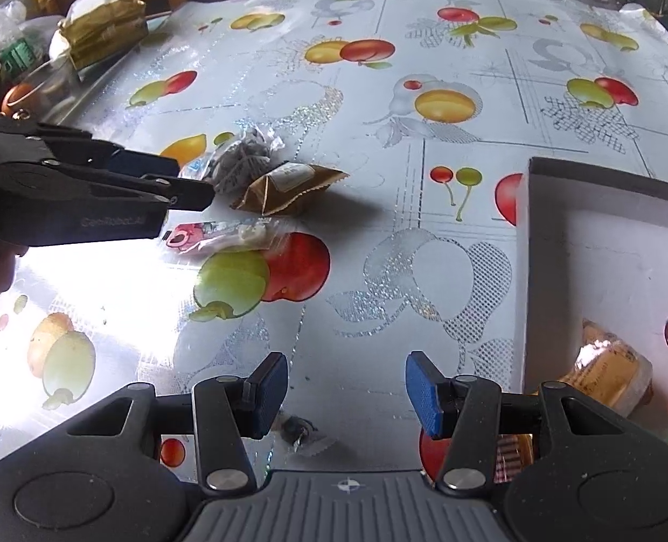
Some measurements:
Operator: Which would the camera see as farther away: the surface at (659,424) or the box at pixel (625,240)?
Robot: the box at pixel (625,240)
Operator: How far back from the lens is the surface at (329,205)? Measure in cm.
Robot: 28.1 cm
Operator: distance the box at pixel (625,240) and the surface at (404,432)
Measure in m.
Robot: 0.195 m
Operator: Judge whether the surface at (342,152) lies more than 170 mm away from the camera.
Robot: yes
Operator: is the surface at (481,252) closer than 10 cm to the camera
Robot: no
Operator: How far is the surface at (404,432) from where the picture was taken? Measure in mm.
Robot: 191 mm
